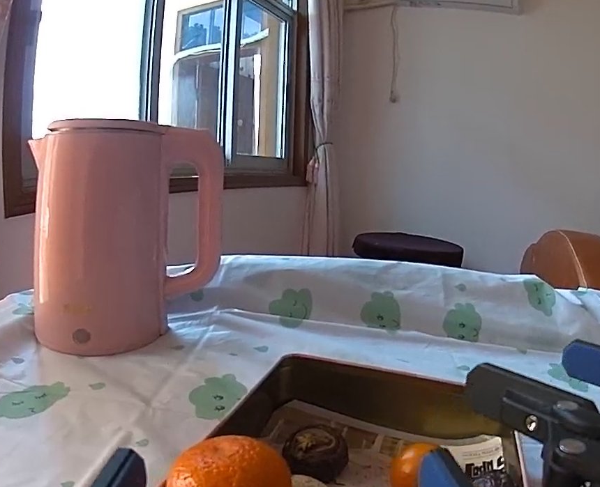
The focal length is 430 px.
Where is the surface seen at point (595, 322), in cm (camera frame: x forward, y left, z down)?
(42.6, -36.3, 7.4)

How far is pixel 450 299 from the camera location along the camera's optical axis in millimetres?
453

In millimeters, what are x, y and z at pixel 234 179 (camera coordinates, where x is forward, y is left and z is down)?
(1858, 284, -288)

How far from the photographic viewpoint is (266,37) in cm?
222.0

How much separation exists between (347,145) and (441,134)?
59.8cm

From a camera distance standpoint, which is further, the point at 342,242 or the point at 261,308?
the point at 342,242

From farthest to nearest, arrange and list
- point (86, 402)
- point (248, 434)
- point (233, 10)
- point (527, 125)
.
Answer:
point (527, 125) → point (233, 10) → point (86, 402) → point (248, 434)

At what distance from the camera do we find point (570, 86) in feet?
6.861

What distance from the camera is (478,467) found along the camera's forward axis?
0.685ft

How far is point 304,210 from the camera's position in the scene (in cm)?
251.3

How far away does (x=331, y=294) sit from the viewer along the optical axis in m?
0.461

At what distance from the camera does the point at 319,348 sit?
369mm

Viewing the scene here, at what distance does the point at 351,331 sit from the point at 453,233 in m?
2.269

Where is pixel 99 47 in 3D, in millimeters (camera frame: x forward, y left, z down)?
(1210, 638, -693)

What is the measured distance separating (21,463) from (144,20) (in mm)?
1580

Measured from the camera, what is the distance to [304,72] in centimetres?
238.5

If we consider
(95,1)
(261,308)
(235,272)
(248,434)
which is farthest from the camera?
(95,1)

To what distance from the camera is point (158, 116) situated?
4.884 ft

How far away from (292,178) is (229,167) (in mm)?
532

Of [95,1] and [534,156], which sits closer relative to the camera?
[95,1]

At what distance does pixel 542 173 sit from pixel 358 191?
116.0 cm

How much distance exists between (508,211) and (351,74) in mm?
1285

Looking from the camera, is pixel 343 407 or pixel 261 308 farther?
pixel 261 308
